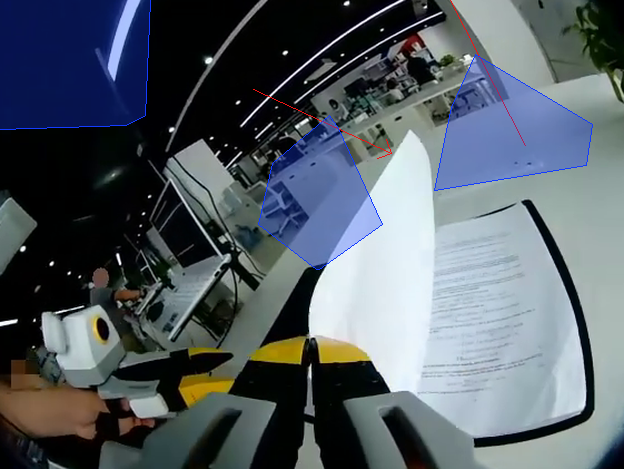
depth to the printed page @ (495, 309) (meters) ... 0.179
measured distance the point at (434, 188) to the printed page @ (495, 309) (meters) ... 0.358
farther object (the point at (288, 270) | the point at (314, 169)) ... point at (314, 169)
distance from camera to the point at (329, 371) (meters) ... 0.079
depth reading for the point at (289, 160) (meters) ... 4.894
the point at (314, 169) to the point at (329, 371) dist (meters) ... 2.726
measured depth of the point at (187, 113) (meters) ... 3.181
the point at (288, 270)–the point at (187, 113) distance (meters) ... 3.918
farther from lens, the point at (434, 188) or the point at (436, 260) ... point at (434, 188)
